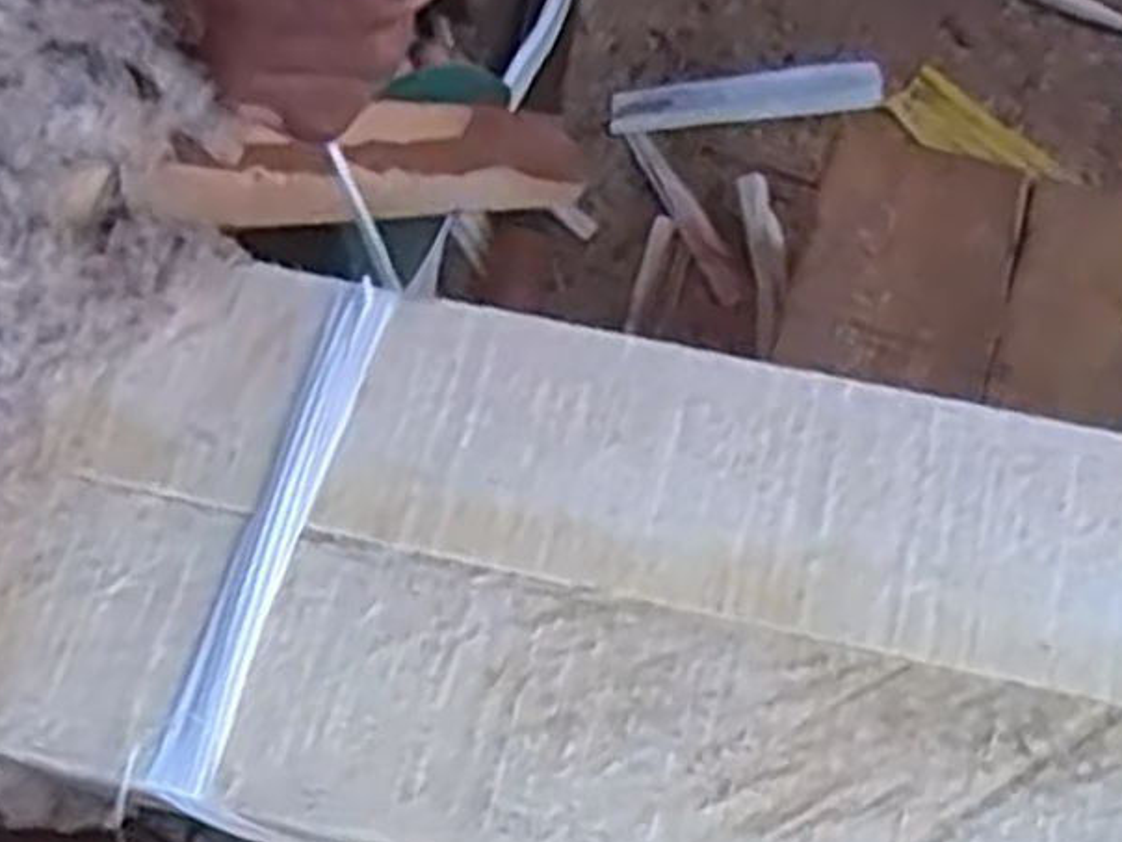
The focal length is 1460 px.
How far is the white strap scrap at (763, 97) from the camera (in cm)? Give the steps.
Endpoints: (608, 111), (886, 84)
Actual size ~ 13.1 cm
Size in the image = sqrt((886 - 608)**2 + (111 - 84)**2) = 279 px
Depth = focal length * actual size / size in the image = 1460 * 13.1 / 279 = 68.6 cm
